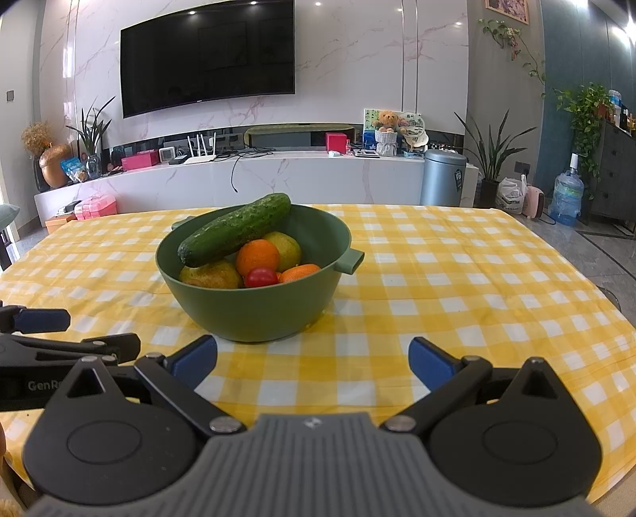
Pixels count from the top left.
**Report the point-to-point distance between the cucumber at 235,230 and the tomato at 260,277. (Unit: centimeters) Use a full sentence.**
The actual distance between the cucumber at 235,230 and the tomato at 260,277 is close to 5.7 centimeters.

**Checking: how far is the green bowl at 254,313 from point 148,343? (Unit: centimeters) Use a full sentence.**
As the crow flies, the green bowl at 254,313 to point 148,343 is 13.4 centimeters.

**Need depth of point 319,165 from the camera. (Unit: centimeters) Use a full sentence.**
From the viewpoint of this photo, point 319,165 is 165.2 centimeters away.

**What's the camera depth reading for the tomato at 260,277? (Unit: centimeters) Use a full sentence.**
The tomato at 260,277 appears at a camera distance of 26.1 centimeters.

